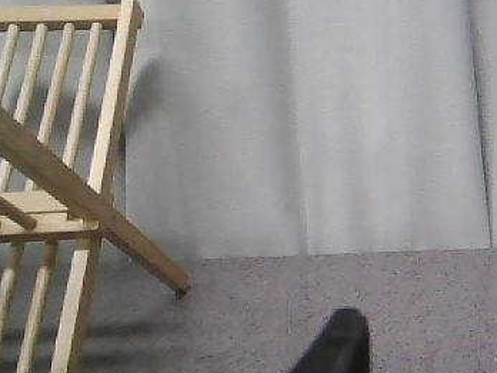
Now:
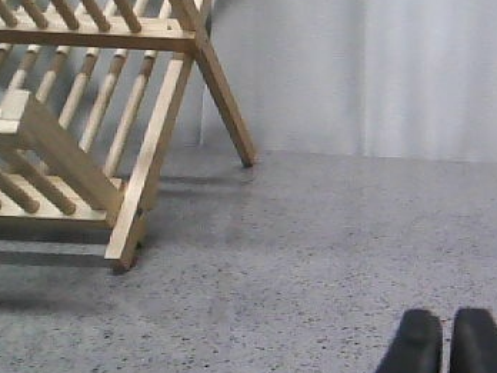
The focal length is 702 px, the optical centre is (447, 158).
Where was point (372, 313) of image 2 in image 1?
out of view
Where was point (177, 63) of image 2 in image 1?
[83, 254]
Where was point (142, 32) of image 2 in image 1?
[37, 227]
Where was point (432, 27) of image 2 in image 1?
[367, 117]
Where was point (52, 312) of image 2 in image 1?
out of view
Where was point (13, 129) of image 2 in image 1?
out of view
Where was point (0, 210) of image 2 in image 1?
out of view
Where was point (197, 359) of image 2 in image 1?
out of view
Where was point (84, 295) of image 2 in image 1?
out of view
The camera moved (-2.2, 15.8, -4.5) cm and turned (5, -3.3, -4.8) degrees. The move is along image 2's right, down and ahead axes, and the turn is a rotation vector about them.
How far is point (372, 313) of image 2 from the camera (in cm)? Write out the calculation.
Match in image 1: out of view, so can't triangulate
Estimated depth ~ 41.1 cm
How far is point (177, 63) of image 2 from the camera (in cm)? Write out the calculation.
Match in image 1: (83, 254)
Lens distortion: small
Corrected for the turn = (83, 254) rotated by (-5, 3.3, 4.8) degrees = (119, 285)
Parallax in y = 285 - 63 = 222 px
Pixels from centre = 285 - 158 = 127 px
Depth = (focal length * move down - pixels from centre * move ahead) / parallax = (702 * 15.8 - 127 * (-4.5)) / 222 = (11091.6 - (-571.5)) / 222 = 11663.1 / 222 = 52.5 cm
